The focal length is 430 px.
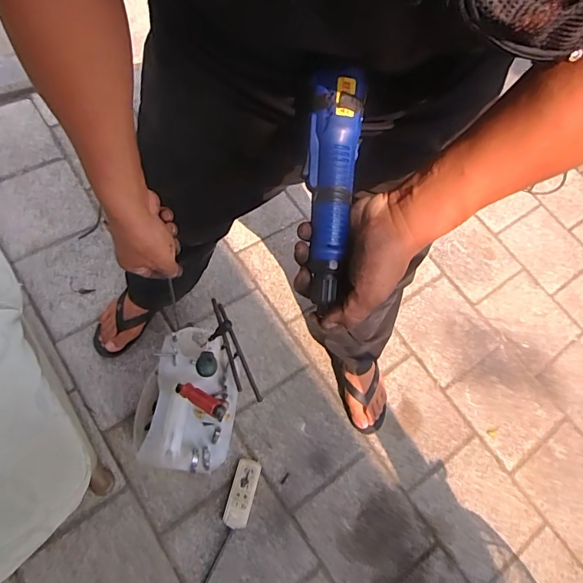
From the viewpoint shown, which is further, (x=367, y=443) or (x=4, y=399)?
(x=367, y=443)

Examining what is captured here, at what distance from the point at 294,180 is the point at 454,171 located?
310 millimetres

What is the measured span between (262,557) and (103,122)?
0.893 m

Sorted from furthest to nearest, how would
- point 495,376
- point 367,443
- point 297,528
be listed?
point 495,376 > point 367,443 > point 297,528

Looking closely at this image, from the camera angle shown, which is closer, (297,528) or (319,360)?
(297,528)

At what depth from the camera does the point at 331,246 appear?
429 millimetres

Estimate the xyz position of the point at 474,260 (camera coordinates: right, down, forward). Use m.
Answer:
(0.544, -0.092, 1.285)

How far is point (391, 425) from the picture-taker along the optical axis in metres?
1.068

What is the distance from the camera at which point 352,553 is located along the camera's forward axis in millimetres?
941

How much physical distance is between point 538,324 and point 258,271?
0.832 m

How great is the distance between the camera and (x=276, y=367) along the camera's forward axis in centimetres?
108.8

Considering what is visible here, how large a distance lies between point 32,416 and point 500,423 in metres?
1.045

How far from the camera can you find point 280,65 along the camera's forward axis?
1.462 feet

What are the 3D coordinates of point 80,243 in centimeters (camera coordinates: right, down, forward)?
(-55.1, -12.5, 113.2)

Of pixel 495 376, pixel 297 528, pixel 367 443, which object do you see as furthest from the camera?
pixel 495 376

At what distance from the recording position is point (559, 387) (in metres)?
1.179

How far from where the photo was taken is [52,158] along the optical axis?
1218 millimetres

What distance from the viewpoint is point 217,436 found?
747 millimetres

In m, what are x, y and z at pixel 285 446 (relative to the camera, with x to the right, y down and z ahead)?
(-0.014, 0.365, 1.020)

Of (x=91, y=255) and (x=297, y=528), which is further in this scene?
(x=91, y=255)

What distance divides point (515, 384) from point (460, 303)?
0.845 ft

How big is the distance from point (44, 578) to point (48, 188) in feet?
3.025

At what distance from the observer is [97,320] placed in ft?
3.462
